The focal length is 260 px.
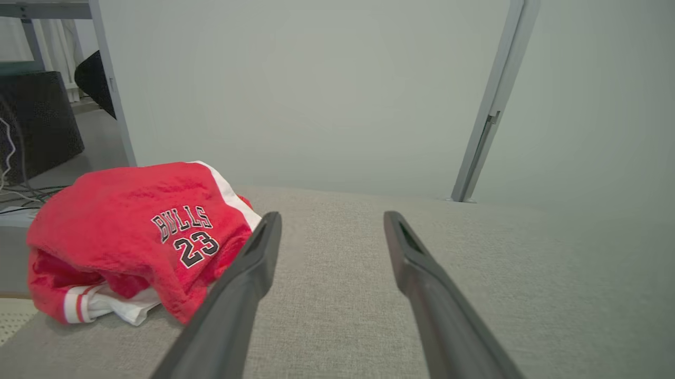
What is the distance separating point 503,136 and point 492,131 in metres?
0.038

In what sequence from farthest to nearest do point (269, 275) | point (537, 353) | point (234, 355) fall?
point (537, 353), point (269, 275), point (234, 355)

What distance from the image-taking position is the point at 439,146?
0.719 meters

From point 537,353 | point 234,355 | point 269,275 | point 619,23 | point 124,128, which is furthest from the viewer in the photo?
point 124,128

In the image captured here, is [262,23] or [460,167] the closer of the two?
[262,23]

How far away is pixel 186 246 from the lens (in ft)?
0.798

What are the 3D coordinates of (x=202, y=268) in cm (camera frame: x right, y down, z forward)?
(-12.5, 6.1, 23.7)

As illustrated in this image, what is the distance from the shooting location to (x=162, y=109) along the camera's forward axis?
0.696 metres

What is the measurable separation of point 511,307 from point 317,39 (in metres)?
0.647

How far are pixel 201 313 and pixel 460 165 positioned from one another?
793 mm

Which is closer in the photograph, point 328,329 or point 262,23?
point 328,329

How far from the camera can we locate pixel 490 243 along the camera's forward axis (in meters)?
0.351

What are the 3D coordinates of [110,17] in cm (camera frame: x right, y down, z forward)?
(-55.3, -45.0, 59.1)

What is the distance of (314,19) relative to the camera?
59.0 cm

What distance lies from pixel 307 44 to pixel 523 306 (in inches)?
25.85

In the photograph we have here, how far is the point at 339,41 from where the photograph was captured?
0.609m

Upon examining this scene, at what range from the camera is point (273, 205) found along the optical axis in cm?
41.6

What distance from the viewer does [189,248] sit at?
243 mm

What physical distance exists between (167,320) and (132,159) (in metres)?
0.746

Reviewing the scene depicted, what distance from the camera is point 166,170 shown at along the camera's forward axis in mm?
285

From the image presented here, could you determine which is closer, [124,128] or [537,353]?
[537,353]

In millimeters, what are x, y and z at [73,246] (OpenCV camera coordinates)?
(-202, 34, 188)

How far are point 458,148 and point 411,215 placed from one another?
0.415 metres
